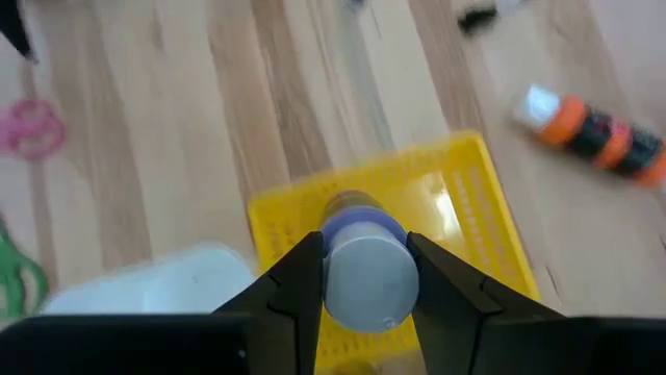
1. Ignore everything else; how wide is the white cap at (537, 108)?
My estimate is 23 millimeters.
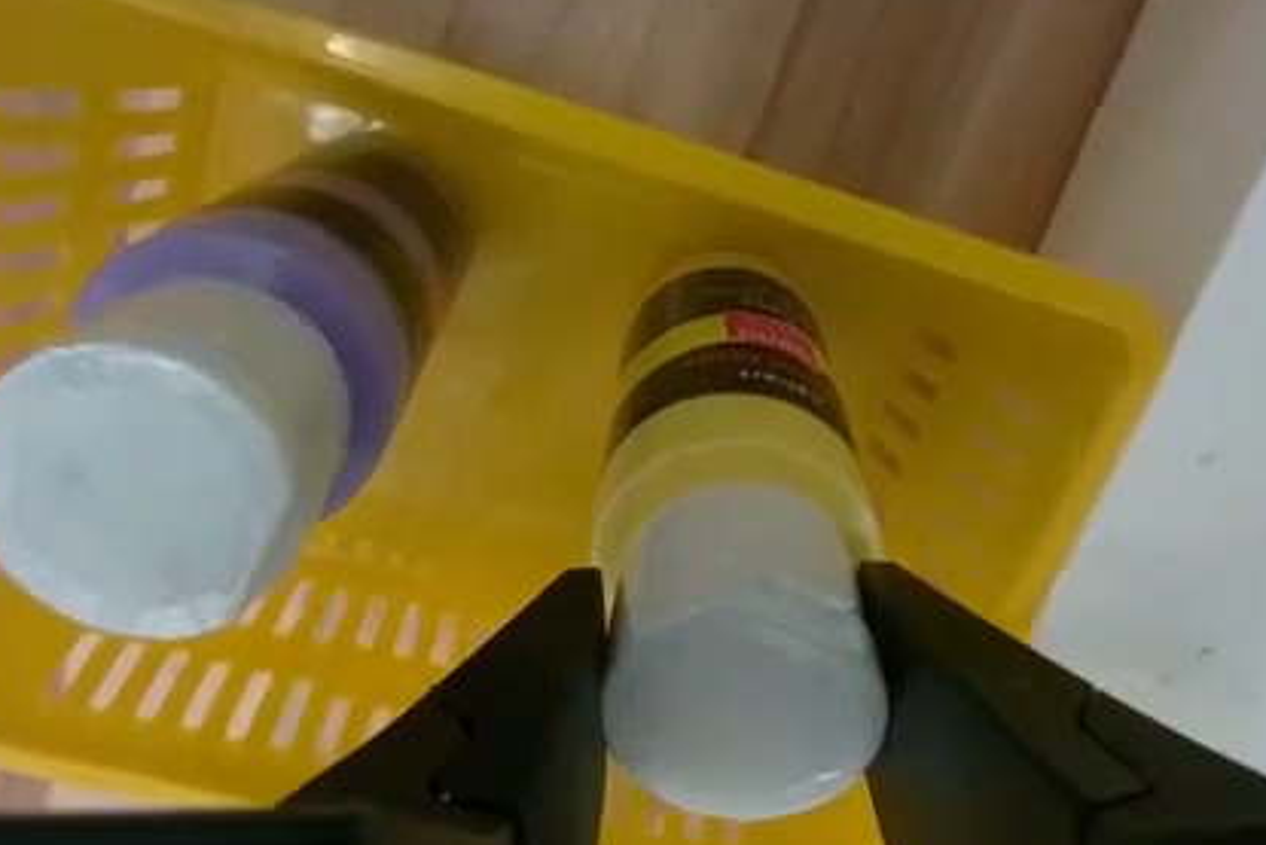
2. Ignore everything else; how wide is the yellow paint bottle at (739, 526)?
My estimate is 30 millimeters.
